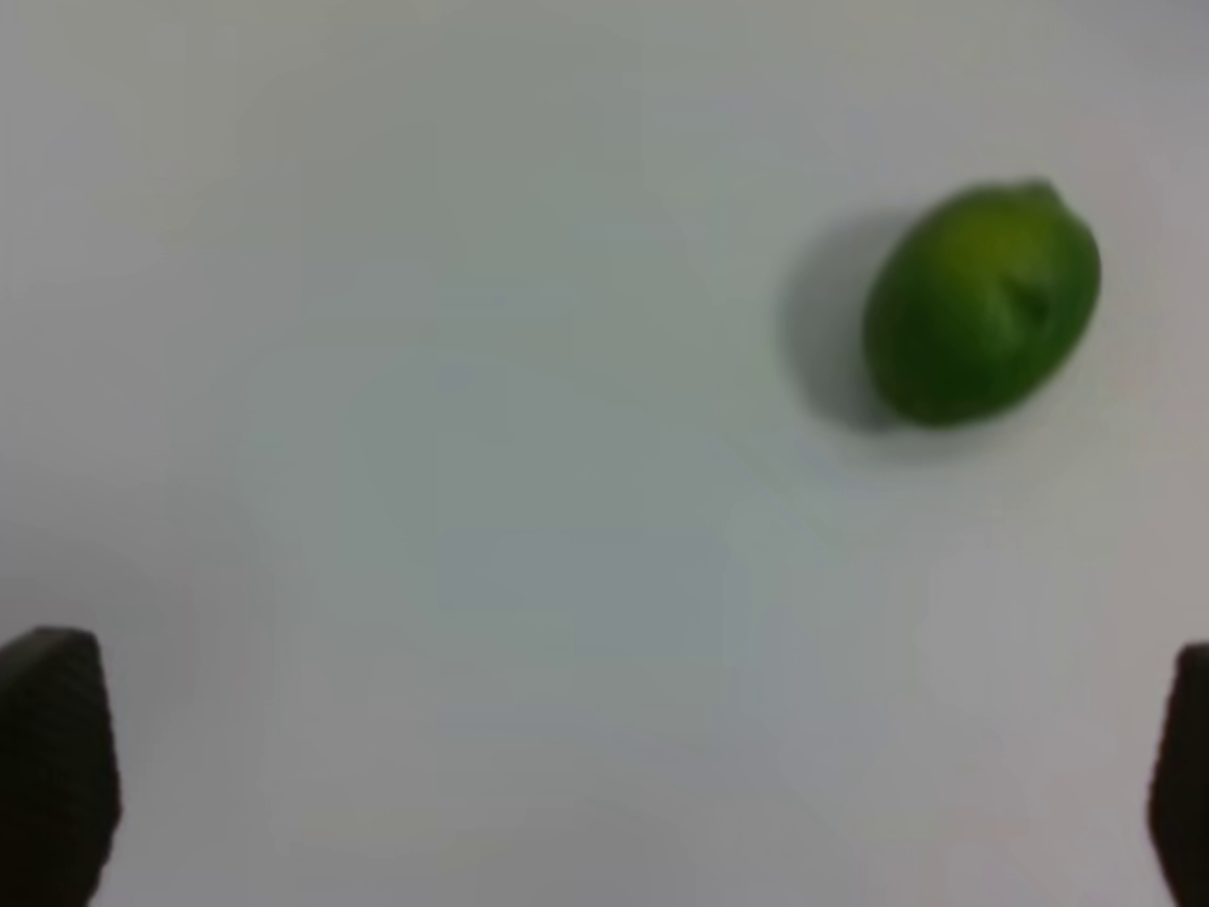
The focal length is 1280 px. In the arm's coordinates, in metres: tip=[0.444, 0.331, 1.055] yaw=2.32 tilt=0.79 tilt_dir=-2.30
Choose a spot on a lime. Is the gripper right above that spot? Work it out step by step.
Lime: at (982, 300)
Going straight down, the gripper lands at: (687, 863)
Error right in the image ~ 0.096 m
Error up in the image ~ 0.153 m
Image right, in the arm's axes = (cos(yaw), sin(yaw)) = (cos(2.32), sin(2.32)) = (-0.681, 0.732)
Image up, in the arm's axes = (-sin(yaw), cos(yaw)) = (-0.732, -0.681)
Move = error right * image right + error up * image up = 0.096 * (-0.681, 0.732) + 0.153 * (-0.732, -0.681) = (-0.177, -0.034) m
New position = tip + move = (0.444, 0.331) + (-0.177, -0.034) = (0.267, 0.297) m
Distance to move = sqrt((-0.177)**2 + (-0.034)**2) = 0.180 m
Lined up (within 0.02 m)? 0.180 >= 0.02, so no
